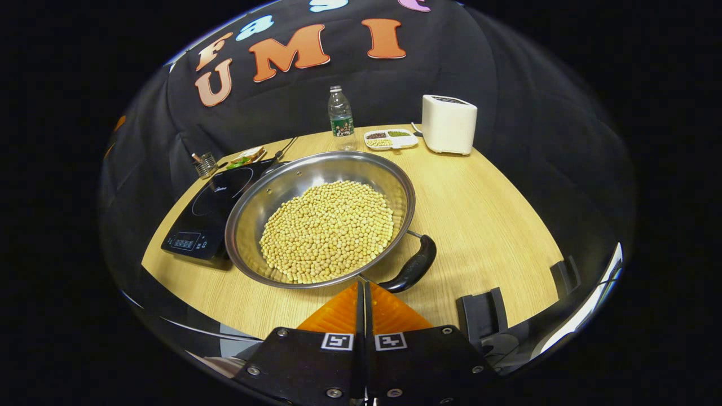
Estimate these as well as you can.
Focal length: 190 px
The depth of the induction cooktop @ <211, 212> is 270 mm.
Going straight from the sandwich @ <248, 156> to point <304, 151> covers 201 mm.
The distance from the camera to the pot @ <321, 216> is 276 mm.
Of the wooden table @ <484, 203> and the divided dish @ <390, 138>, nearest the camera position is the wooden table.
